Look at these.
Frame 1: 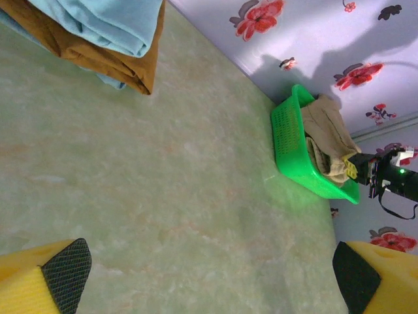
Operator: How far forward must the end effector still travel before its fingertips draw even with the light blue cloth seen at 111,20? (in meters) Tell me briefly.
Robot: 0.252 metres along the approach axis.
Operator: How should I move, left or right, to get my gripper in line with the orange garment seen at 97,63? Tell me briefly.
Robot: Pretty sure it's left.
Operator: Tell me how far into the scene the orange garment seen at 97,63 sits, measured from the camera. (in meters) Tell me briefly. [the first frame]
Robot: 0.315 metres from the camera.
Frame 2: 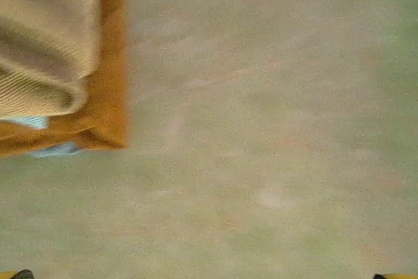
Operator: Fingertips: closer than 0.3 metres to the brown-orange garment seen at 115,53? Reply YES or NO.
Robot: YES
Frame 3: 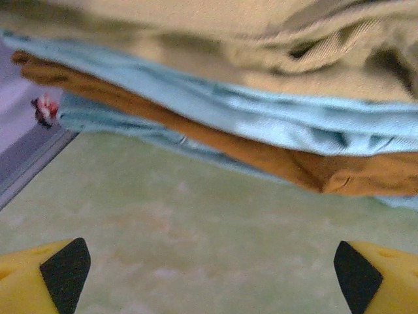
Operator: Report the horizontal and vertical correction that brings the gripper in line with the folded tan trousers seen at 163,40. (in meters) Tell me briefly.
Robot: Shift it 0.030 metres to the left and 0.059 metres up.
